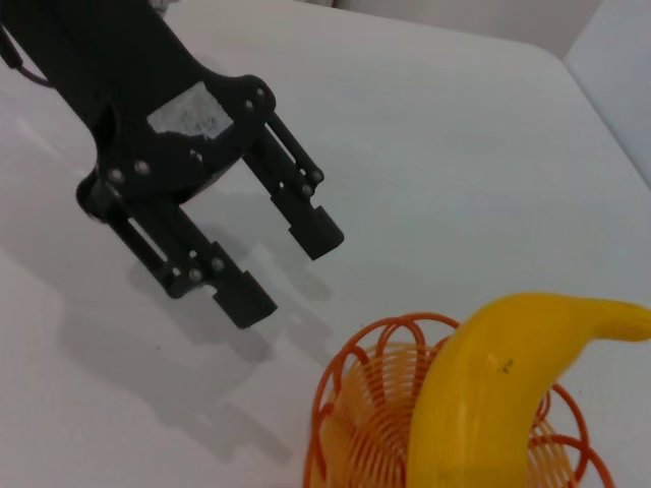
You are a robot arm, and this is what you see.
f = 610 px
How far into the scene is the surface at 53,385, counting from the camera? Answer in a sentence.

The surface at 53,385 sits 24.5 cm from the camera.

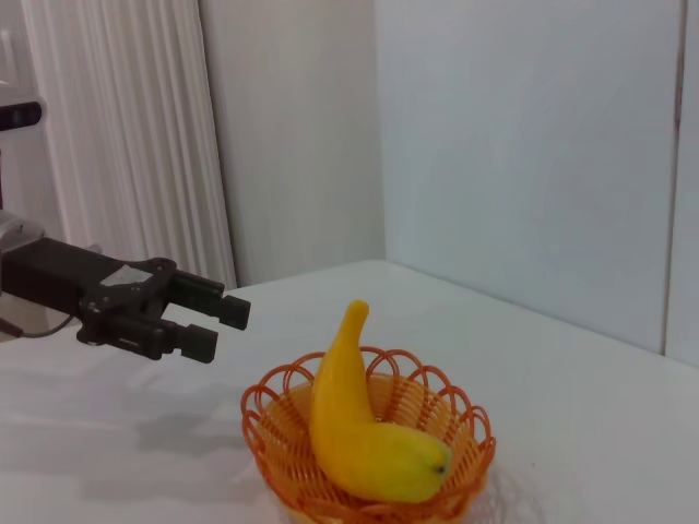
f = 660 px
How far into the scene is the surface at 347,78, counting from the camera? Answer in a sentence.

The surface at 347,78 sits 93.3 cm from the camera.

